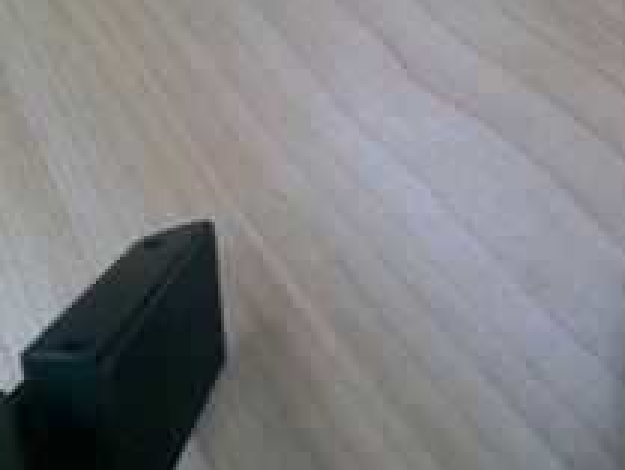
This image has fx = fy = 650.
> What's the z-distance of the surface at [34, 235] from the camera?
1) 4.8 in
2) 2.6 in
1
> What's the z-distance of the surface at [282, 46] from the camera?
1) 2.6 in
2) 5.4 in
2
> Tell me the distance between the camera and the surface at [575, 294].
1) 2.7 in
2) 6.3 in
3) 4.1 in
3
> Let me know the depth of the surface at [420, 169].
1) 7.2 in
2) 4.7 in
2
> Find the distance between the surface at [246, 309] and the camera.
1) 0.9 in
2) 4.3 in
3) 1.5 in
4) 2.6 in
2
> The surface at [539, 291] — depth?
1) 2.7 in
2) 1.7 in
3) 6.4 in
4) 4.2 in
4
> Please compute the straight-line distance between the surface at [264, 196] and the surface at [246, 309].
0.9 in
